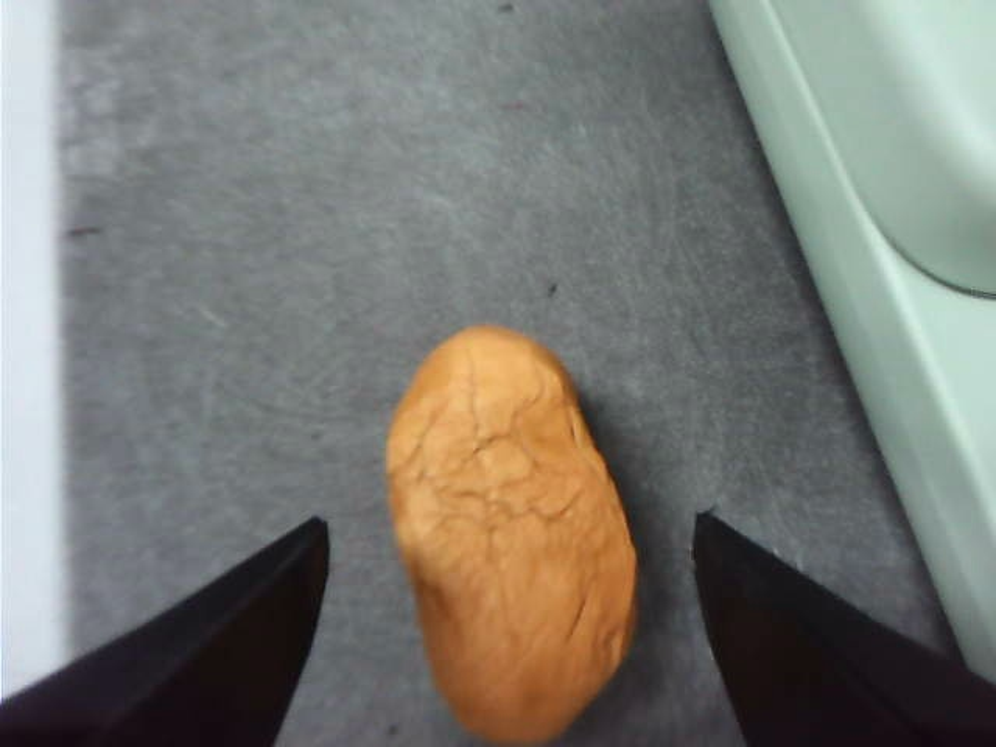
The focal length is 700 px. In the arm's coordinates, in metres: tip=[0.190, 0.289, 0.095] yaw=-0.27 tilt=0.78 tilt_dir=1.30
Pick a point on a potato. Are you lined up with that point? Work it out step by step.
Potato: pixel (511, 610)
Spot straight below the gripper: (513, 558)
Gap right in the image ≈ 0.000 m
Gap up in the image ≈ -0.010 m
Image right, in the arm's axes = (cos(yaw), sin(yaw)) = (cos(-0.27), sin(-0.27)) = (0.964, -0.267)
Image up, in the arm's axes = (-sin(yaw), cos(yaw)) = (0.267, 0.964)
Move = gap right × image right + gap up × image up = 0.000 × (0.964, -0.267) + (-0.010) × (0.267, 0.964) = (-0.003, -0.010) m
Target = tip + move = (0.190, 0.289) + (-0.003, -0.010) = (0.187, 0.279) m
Length of the move = √((-0.003)² + (-0.010)²) = 0.010 m
Lined up (within 0.02 m)? 0.010 < 0.02, so yes
